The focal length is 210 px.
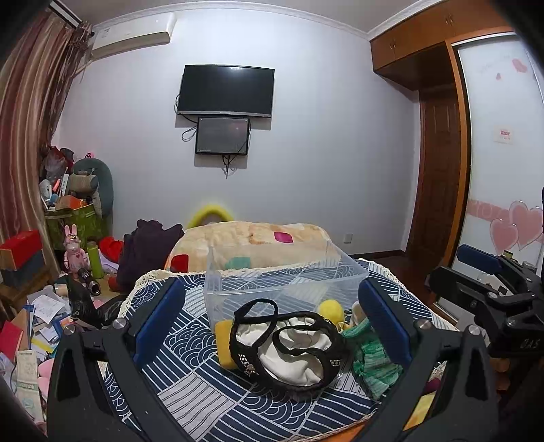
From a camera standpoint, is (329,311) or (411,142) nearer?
(329,311)

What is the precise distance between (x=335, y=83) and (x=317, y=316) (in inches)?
77.36

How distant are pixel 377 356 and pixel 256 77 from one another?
173.4 cm

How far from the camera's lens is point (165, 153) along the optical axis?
141.1cm

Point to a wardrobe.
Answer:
(493, 135)

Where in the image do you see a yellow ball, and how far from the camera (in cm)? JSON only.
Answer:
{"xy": [331, 310], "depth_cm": 26.6}

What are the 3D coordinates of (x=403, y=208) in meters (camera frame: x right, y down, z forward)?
(1.509, -0.129, 2.084)

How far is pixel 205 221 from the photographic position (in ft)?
5.262

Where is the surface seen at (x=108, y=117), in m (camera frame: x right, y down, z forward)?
(-1.362, -0.851, 1.183)

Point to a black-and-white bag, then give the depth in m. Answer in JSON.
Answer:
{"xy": [292, 354], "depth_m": 0.186}

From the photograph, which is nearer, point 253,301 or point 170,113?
point 253,301

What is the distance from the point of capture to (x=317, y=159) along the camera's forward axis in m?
1.703

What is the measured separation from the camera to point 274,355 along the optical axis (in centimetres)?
19.4

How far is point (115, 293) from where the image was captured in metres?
0.647

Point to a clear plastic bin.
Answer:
(285,275)

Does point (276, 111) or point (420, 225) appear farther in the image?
point (420, 225)

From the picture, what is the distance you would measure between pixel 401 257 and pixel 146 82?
3177 millimetres

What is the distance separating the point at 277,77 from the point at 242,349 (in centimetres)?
181.5

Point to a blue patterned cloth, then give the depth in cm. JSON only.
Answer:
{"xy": [204, 384], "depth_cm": 17.9}

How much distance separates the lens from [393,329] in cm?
7.1

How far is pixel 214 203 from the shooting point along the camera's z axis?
1.609 m

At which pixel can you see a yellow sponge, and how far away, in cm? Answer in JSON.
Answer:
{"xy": [225, 343], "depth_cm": 21.1}

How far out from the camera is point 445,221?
1.556 m
